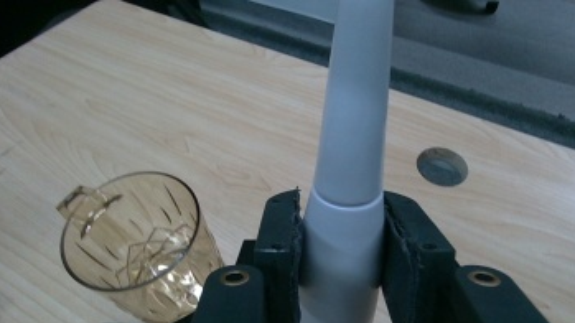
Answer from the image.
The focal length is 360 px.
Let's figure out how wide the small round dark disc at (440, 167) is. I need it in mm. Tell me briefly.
Width-wise, the small round dark disc at (440, 167) comes in at 48 millimeters.
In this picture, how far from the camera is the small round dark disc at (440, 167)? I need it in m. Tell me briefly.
The small round dark disc at (440, 167) has a depth from the camera of 0.352 meters.
